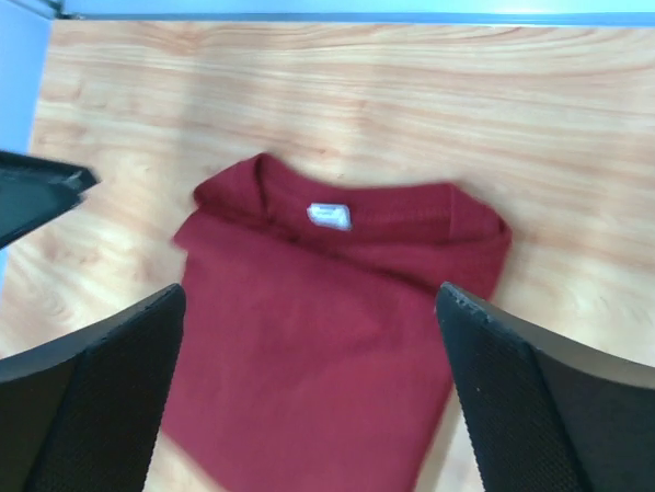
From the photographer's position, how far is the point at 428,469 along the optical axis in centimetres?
26.5

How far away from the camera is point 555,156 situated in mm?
236

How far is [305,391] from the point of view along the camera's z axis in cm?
27.2

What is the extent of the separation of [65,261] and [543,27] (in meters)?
0.515

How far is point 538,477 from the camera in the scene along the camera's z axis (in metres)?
0.087

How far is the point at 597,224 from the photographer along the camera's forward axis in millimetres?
225

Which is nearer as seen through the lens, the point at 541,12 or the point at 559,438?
the point at 559,438

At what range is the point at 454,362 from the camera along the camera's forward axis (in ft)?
0.454

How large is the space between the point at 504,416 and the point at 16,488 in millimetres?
99

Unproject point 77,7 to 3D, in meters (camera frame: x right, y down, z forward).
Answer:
(-0.313, -0.298, 0.509)

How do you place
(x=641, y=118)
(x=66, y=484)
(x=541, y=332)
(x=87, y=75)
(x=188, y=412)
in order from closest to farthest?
(x=66, y=484), (x=541, y=332), (x=641, y=118), (x=188, y=412), (x=87, y=75)

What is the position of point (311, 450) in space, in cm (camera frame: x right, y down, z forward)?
(-1.0, 12.7, 26.5)

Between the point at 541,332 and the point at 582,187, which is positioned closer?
the point at 541,332

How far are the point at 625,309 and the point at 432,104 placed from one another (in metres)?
0.159

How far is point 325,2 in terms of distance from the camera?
1.046ft

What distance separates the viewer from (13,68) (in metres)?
0.542

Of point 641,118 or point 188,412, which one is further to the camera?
point 188,412

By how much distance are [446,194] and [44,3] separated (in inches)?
23.54

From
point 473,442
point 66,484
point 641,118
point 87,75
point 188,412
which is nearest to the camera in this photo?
point 66,484

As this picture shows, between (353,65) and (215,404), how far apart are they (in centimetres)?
27.2

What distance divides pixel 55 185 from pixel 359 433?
0.694ft

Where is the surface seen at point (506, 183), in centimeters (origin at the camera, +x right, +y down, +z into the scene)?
(10.4, -3.6, 24.9)

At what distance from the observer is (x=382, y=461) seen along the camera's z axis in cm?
24.0
